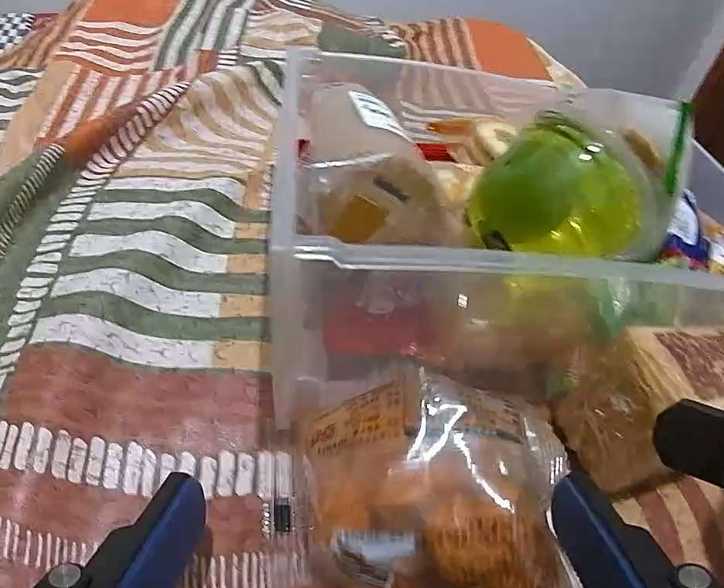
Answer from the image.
1. What distance is there between the spot at <716, 104> and the spot at <15, 425>? Use cm. A rough figure will do. Tell me briefly.
Somewhere around 245 centimeters.
2. Depth-wise, which is further back, the spot at <384, 491> or the spot at <215, 4>? Tell me briefly.
The spot at <215, 4>, by depth.
3. Would you say the spot at <15, 425> lies more than 30 centimeters from where the camera is? Return a boolean.
false
